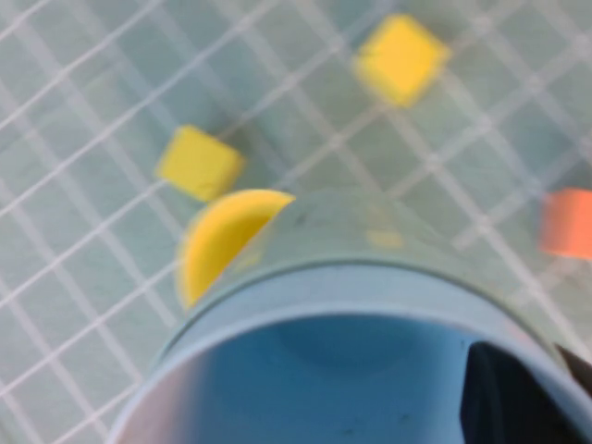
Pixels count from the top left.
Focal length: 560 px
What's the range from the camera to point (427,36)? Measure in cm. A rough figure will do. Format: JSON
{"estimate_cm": 37}
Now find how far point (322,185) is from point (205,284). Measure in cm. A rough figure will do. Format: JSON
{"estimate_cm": 12}
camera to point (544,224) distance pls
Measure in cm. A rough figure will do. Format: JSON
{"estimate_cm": 36}
